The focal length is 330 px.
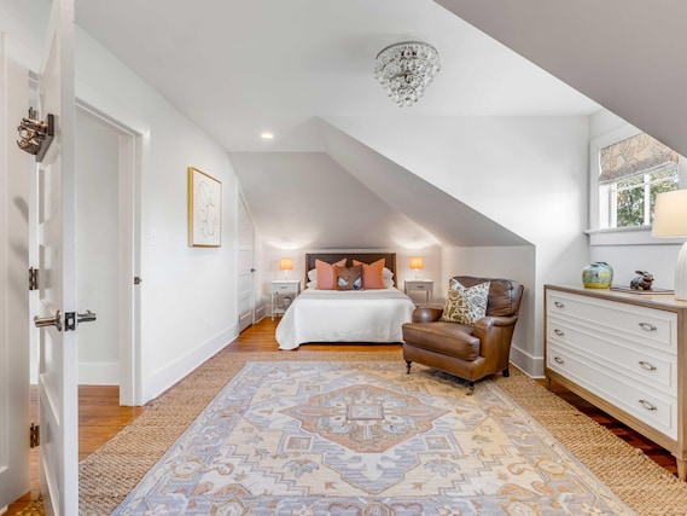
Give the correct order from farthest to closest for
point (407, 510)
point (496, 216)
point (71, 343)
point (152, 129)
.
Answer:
point (496, 216), point (152, 129), point (407, 510), point (71, 343)

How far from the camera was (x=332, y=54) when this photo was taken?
2.11 meters

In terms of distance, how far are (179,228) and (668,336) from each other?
343 cm

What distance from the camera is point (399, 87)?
2.21 metres

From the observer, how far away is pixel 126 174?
94.3 inches

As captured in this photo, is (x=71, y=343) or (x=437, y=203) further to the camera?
(x=437, y=203)

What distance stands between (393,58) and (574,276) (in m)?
2.48

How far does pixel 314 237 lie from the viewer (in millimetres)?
5748

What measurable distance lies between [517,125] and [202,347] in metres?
3.75

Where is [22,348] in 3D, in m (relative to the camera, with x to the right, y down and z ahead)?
(-1.47, 0.42, 1.52)

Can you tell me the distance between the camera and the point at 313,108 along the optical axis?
293 centimetres

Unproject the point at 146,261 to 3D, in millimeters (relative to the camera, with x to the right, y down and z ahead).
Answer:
(-1476, 27, 2472)

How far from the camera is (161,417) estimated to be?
87.6 inches

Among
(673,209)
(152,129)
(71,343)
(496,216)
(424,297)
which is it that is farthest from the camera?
(424,297)

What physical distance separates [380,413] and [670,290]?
2.11 metres

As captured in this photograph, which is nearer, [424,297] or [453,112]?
[453,112]

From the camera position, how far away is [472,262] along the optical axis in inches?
169

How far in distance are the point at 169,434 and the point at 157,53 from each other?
2.40 m

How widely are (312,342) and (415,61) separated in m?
3.15

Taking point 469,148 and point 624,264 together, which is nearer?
point 624,264

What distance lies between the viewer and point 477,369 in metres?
2.56

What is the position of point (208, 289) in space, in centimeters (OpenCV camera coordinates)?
(-144, 34, 351)

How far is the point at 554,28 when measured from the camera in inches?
39.5
